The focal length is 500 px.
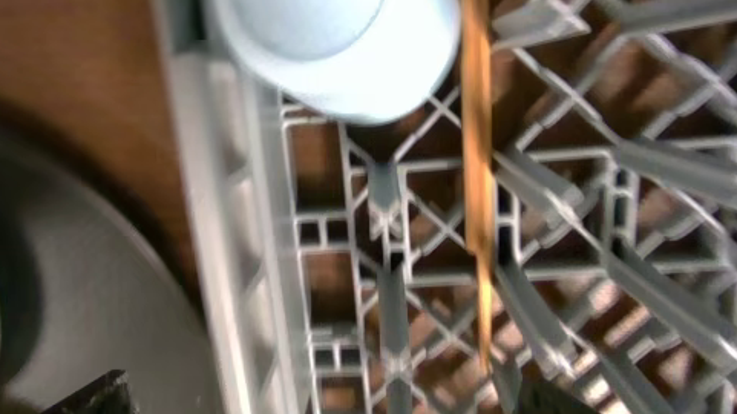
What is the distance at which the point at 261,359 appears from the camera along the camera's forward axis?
18.2 centimetres

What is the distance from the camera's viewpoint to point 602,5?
0.716ft

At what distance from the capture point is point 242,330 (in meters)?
0.163

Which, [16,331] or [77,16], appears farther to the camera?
[16,331]

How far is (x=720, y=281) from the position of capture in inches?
9.38

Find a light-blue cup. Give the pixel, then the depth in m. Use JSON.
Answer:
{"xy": [334, 11], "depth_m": 0.128}

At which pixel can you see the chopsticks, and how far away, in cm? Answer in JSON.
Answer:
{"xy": [478, 141], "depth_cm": 21.5}

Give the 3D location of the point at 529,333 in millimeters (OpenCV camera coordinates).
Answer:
(57, 45, 183)

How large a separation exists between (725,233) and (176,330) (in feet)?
0.894

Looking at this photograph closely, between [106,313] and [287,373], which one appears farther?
[106,313]

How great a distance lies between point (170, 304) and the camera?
0.868 ft

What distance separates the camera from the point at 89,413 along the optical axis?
0.239 ft

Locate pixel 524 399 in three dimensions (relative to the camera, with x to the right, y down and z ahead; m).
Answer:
(0.028, 0.035, 0.093)

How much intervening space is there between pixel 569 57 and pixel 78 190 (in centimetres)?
24.6

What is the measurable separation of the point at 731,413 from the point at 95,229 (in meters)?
0.335

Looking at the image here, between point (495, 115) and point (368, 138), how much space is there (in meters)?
0.059

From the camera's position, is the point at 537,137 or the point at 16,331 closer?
the point at 537,137

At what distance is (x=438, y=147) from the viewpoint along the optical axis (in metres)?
0.233

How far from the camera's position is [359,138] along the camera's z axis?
0.234 meters
